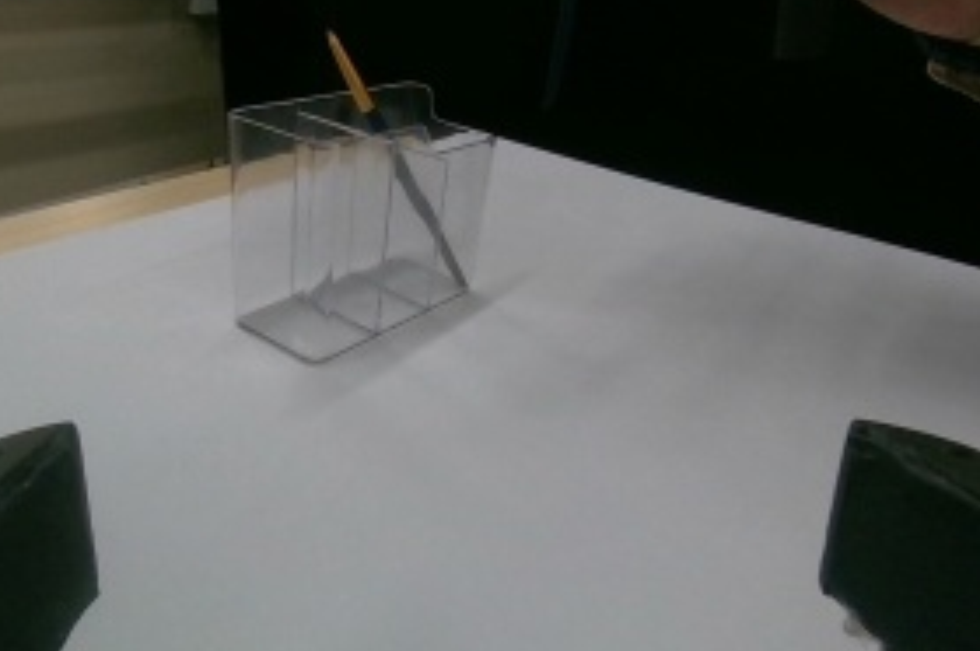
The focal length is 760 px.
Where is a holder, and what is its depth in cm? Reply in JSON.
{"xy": [358, 197], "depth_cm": 31.6}
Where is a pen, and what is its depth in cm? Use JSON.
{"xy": [369, 110], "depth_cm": 37.1}
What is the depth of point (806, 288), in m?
0.466
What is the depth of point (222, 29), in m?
1.364
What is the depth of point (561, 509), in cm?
27.7
